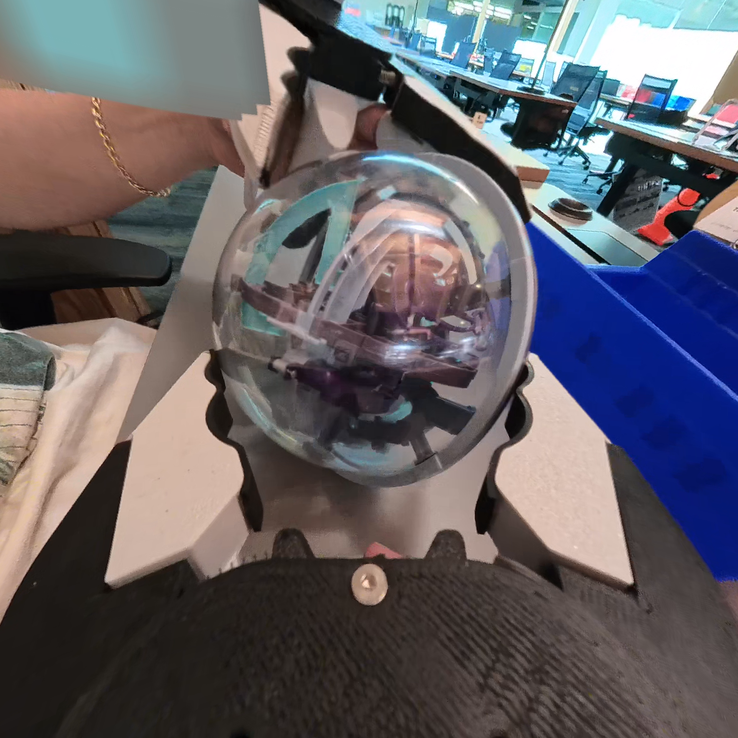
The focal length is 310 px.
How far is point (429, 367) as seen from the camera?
0.106 meters

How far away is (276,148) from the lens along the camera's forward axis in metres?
0.087

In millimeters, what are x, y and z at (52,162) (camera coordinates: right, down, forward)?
(-233, -152, 228)

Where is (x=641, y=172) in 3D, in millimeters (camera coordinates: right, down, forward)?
(1797, -1295, 2043)

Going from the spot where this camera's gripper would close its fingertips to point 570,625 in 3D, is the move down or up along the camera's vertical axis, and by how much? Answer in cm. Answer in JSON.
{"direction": "down", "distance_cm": 5.2}

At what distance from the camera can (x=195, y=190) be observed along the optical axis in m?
2.150

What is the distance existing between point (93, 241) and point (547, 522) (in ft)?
1.708

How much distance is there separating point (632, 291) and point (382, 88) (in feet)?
1.225

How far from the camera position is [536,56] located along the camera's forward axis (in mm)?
4671

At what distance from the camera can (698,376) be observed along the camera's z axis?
0.504ft

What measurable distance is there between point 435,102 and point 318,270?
0.126m

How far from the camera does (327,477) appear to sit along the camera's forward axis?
19.0 centimetres

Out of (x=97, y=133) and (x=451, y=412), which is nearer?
(x=451, y=412)

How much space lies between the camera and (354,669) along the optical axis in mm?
41

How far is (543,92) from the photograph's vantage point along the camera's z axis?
2.803m

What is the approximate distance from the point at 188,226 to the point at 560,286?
6.887ft

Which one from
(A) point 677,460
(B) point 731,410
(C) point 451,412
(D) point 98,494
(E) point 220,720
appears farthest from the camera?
(A) point 677,460

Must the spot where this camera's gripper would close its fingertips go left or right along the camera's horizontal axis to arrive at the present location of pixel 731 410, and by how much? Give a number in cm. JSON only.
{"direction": "right", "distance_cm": 16.6}

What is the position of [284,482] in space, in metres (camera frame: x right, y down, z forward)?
(-0.050, 0.068, 0.184)

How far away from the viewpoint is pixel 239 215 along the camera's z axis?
40.3 centimetres

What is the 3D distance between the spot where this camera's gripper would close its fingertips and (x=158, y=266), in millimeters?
366

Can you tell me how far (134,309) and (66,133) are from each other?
79.4cm

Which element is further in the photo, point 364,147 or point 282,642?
point 364,147

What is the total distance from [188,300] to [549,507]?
0.307 meters

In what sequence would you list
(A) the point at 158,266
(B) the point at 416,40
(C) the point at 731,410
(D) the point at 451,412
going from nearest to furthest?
1. (D) the point at 451,412
2. (C) the point at 731,410
3. (A) the point at 158,266
4. (B) the point at 416,40

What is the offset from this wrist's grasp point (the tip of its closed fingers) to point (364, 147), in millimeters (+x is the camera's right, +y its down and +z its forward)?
(-2, -117, 31)
